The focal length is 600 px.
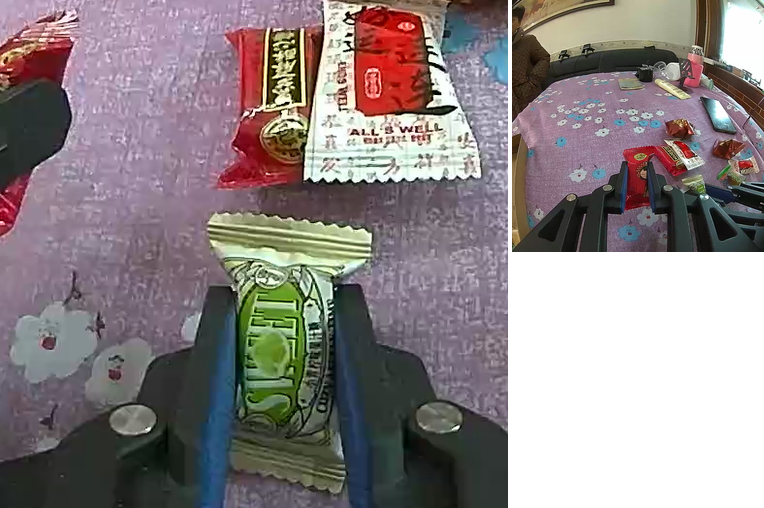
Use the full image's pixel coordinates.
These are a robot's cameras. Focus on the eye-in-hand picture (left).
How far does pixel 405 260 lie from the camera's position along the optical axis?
13.3 cm

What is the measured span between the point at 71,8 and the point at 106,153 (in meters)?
0.088

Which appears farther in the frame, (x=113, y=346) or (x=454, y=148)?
(x=113, y=346)

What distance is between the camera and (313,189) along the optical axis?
0.150 metres

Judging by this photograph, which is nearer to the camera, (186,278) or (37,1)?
(186,278)

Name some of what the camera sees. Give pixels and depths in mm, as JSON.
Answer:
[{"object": "green-and-cream candy packet", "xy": [285, 346], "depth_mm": 110}, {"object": "red packet", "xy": [17, 74], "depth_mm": 127}]

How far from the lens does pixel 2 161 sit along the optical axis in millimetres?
114

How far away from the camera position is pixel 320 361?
4.39 inches

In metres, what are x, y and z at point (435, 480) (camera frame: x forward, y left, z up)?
(0.074, -0.024, -0.031)

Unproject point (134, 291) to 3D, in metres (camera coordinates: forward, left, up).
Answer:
(0.154, 0.031, -0.010)

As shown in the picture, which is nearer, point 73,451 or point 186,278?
point 73,451

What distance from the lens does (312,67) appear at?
0.489 feet

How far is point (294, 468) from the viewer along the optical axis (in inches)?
4.70

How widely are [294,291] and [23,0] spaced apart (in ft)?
0.692

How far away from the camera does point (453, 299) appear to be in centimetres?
12.5

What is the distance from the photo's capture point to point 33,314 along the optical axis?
161 millimetres

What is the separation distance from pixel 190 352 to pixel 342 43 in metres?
0.091

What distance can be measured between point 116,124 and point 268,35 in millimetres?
58
